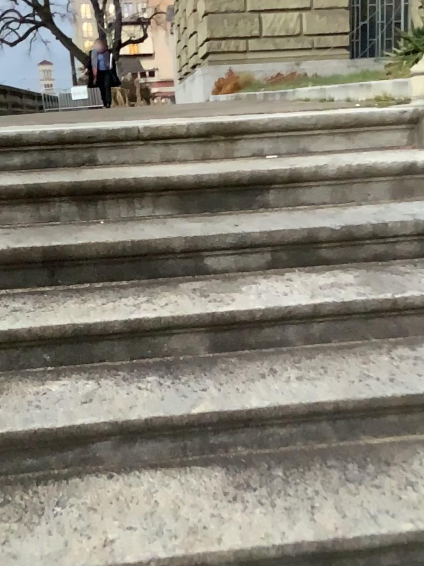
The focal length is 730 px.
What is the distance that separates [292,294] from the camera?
204cm

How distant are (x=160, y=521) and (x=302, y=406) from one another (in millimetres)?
438

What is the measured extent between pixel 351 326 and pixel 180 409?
1.98ft

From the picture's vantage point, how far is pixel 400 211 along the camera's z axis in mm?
2261

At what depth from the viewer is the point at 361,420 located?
175cm

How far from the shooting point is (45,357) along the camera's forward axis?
198cm

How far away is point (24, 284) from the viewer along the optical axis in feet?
7.07

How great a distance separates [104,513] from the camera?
4.96 feet

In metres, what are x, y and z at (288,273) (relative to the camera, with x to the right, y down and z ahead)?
(0.23, -0.03, 2.16)

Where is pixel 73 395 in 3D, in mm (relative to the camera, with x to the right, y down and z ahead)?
(-334, 272, 1777)

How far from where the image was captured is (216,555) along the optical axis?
1.44 metres

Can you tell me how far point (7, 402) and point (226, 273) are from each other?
2.42 ft

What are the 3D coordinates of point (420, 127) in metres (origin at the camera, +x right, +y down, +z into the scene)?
(0.79, -0.59, 2.79)

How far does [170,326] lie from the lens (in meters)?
2.07

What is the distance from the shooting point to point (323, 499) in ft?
4.97
